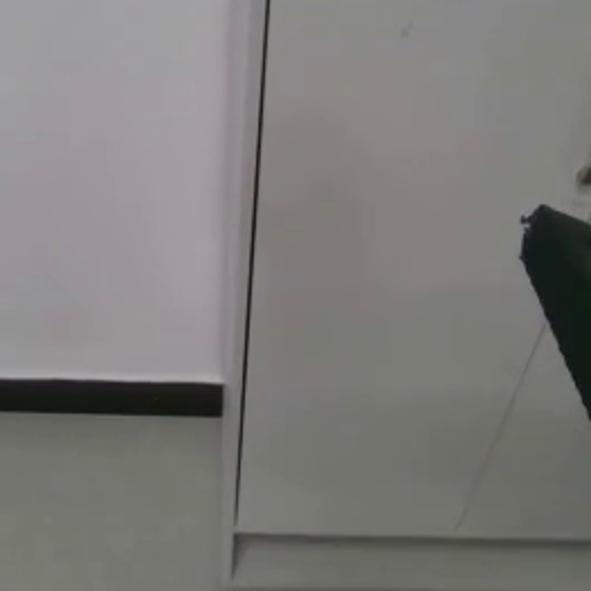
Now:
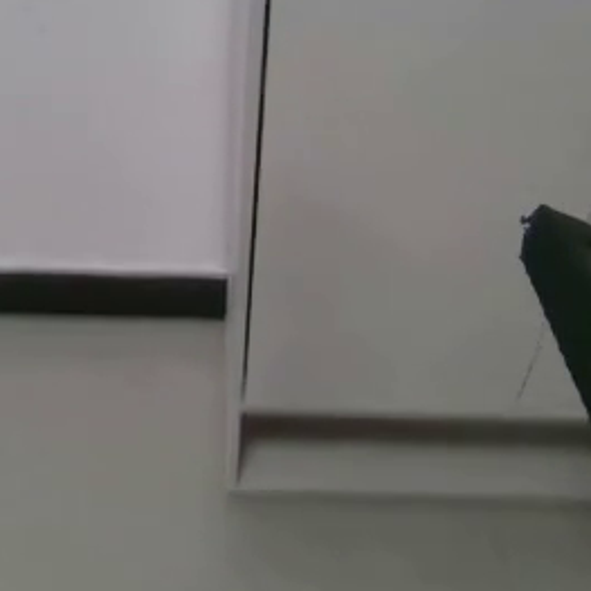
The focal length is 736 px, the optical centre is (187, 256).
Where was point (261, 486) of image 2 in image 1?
[254, 583]
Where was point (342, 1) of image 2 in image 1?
[312, 306]
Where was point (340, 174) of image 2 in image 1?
[310, 397]
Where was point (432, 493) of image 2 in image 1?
[383, 578]
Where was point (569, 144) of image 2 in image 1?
[482, 380]
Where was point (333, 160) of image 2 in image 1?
[305, 391]
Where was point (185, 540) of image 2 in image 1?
out of view
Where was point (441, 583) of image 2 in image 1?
out of view
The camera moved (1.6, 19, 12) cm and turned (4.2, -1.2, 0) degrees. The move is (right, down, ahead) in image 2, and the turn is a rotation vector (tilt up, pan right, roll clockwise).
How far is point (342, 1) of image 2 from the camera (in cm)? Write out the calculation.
Match in image 1: (312, 306)
Lens distortion: small
Without the rotation = (312, 306) rotated by (-4.2, 1.2, 0) degrees = (329, 361)
Disparity in y = 361 - 1 = 360 px
Pixels from centre = 361 - 256 = 105 px
Depth = (focal length · move down - pixels from centre · move ahead) / disparity = (736 · 19 - 105 · 12) / 360 = (13984 - 1260) / 360 = 12724 / 360 = 35.3 cm
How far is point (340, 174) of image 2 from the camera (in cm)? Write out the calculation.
Match in image 1: (310, 397)
Lens distortion: small
Without the rotation = (310, 397) rotated by (-4.2, 1.2, 0) degrees = (328, 454)
Disparity in y = 454 - 174 = 280 px
Pixels from centre = 454 - 256 = 198 px
Depth = (focal length · move down - pixels from centre · move ahead) / disparity = (736 · 19 - 198 · 12) / 280 = (13984 - 2376) / 280 = 11608 / 280 = 41.5 cm
